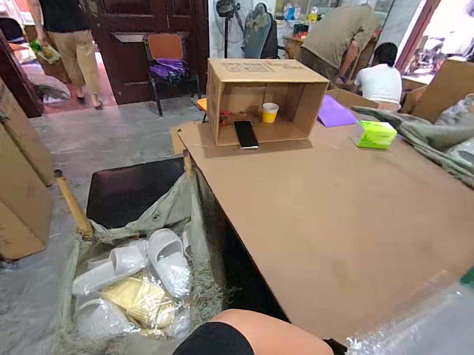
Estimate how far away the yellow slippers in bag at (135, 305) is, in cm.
64.7
